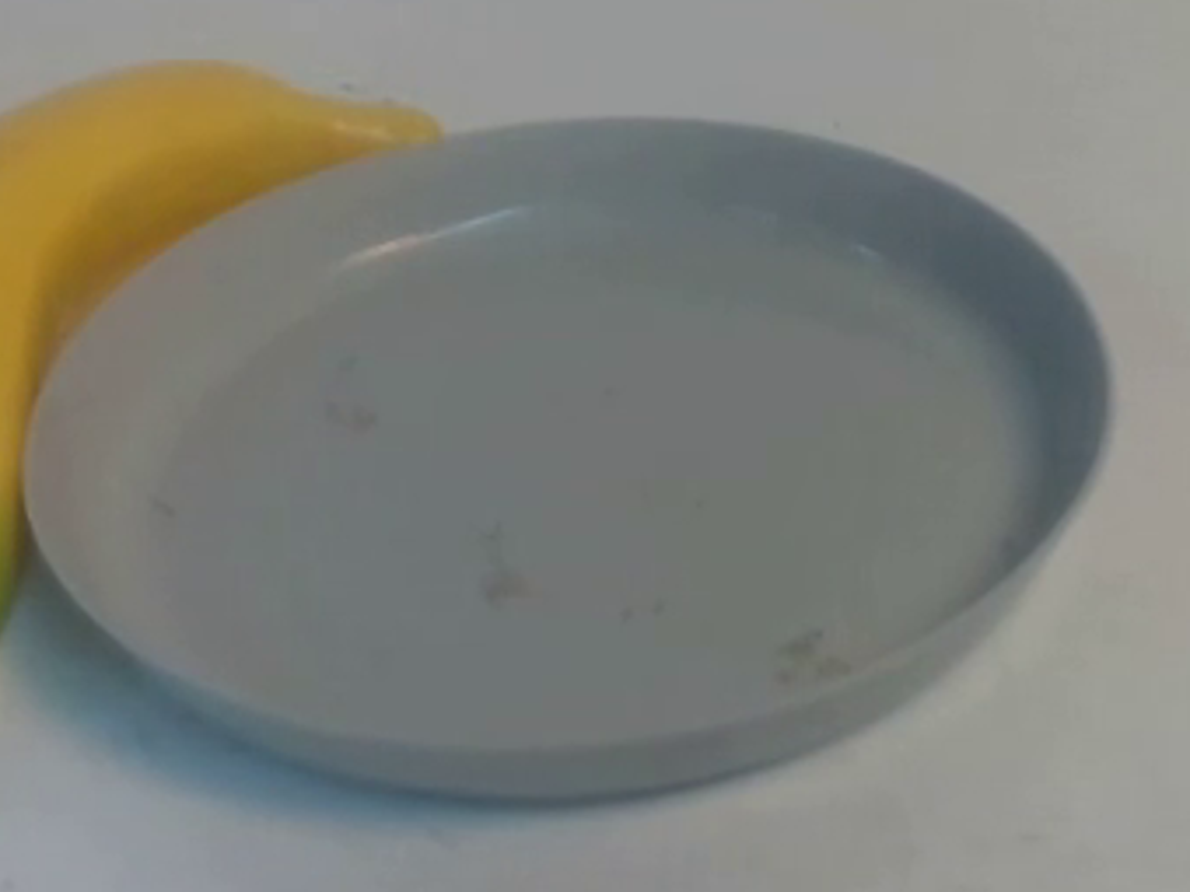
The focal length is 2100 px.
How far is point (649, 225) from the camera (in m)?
0.426
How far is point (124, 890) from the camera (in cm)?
30.0
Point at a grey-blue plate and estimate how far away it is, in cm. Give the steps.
Location: (1006, 355)
Edge pixels: (29, 459), (1093, 459)
Apparent span = 1093 − 29 = 1064 px
Physical span ≈ 17.8 cm
Depth = focal length × physical span ÷ apparent span = 2100 × 17.8 ÷ 1064 = 35.1 cm
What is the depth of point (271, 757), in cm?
32.0
